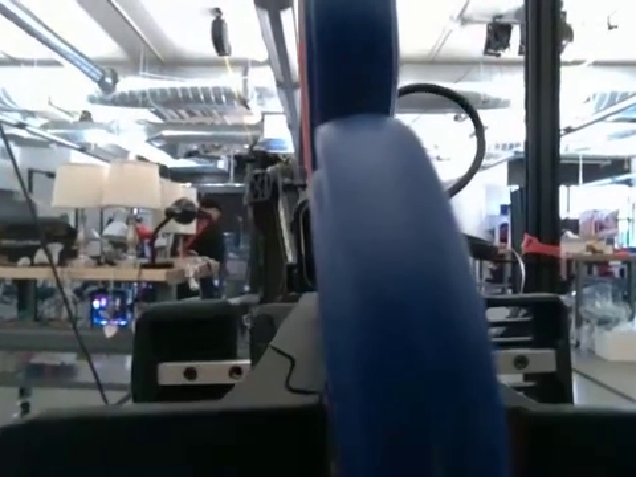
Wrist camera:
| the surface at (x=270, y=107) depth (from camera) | 461.2 centimetres |
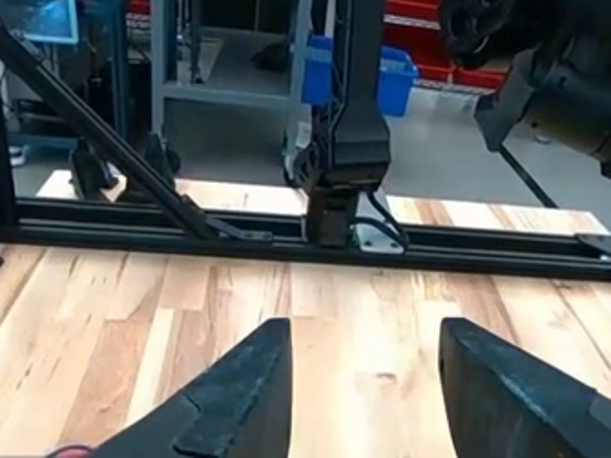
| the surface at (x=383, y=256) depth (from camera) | 66.9 centimetres |
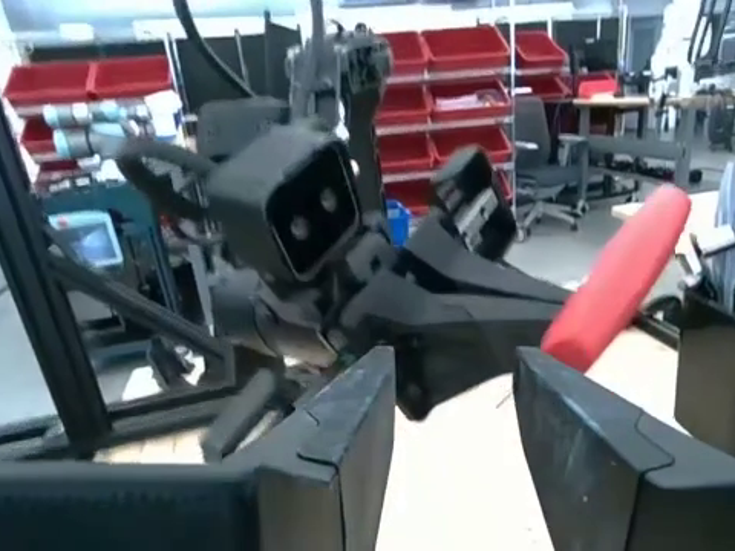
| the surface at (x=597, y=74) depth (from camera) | 385.3 centimetres |
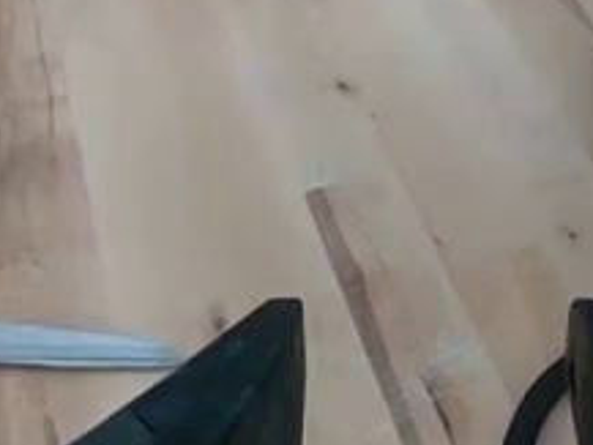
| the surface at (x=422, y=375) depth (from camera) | 33.5 centimetres |
